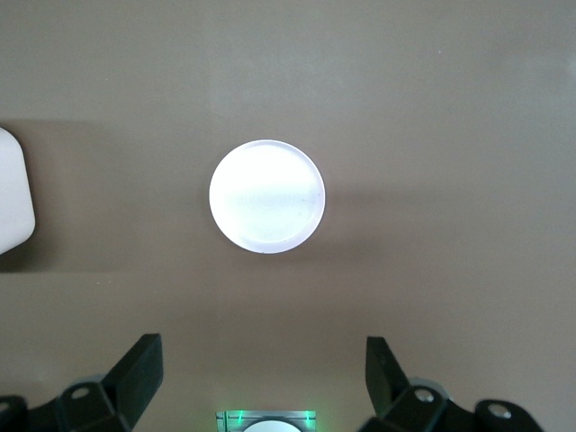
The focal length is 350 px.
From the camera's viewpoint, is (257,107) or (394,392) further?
(257,107)

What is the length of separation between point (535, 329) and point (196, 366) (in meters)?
0.630

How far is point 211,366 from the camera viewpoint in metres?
0.656

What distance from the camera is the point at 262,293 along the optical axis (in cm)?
61.7

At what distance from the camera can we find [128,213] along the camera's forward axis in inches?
23.01

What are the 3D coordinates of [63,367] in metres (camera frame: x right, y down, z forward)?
(-0.433, 0.286, 0.659)

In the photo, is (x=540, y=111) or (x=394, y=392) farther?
(x=540, y=111)

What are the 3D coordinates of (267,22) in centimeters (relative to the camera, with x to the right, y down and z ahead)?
(-3.3, -28.8, 51.1)

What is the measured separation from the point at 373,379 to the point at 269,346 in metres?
0.539

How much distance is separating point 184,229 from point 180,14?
32.9cm

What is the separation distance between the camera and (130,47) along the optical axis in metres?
0.521

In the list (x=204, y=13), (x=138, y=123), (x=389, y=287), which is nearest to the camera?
(x=204, y=13)

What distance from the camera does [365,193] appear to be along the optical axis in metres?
0.572

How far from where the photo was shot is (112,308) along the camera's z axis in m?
0.628

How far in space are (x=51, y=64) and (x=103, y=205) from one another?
22.7 centimetres

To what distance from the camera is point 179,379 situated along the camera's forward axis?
0.663 m

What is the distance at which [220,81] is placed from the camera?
0.531 m

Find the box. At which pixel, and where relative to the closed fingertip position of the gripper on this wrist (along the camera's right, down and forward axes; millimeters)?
(13,193), offset (-409, -96, 361)
